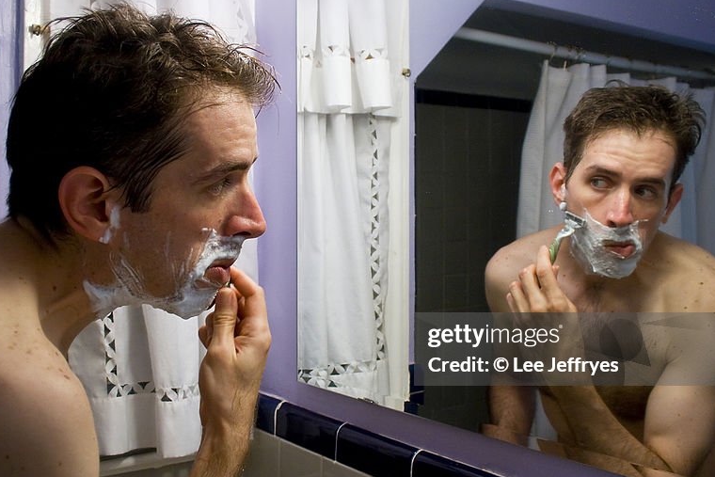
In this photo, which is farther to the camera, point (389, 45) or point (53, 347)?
point (389, 45)

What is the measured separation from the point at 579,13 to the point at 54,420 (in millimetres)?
689

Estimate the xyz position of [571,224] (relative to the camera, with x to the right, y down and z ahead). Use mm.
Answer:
(243, -16, 847)

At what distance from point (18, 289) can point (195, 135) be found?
25 cm

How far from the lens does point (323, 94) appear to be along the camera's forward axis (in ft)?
4.08

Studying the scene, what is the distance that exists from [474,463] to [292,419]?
0.42 meters

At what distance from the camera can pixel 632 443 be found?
80cm

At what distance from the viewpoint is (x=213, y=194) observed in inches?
34.0

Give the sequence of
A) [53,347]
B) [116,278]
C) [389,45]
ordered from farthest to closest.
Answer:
[389,45] → [116,278] → [53,347]

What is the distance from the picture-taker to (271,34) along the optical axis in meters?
1.42

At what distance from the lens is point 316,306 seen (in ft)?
4.14

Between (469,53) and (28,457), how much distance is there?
694 millimetres

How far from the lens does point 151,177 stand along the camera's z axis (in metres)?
0.82

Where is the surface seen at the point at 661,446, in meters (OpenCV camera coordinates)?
(0.31, 0.21, 0.77)

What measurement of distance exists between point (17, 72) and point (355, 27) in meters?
0.57

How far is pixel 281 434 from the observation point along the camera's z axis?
4.38 feet

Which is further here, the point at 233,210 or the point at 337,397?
the point at 337,397

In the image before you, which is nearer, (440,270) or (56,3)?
(440,270)

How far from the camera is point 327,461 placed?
122 centimetres

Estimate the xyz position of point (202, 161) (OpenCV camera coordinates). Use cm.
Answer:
(-18, -9, 84)

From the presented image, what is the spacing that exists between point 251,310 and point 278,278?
0.38 metres

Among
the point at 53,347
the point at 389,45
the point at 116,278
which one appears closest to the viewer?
the point at 53,347

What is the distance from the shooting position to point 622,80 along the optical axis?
0.79 m
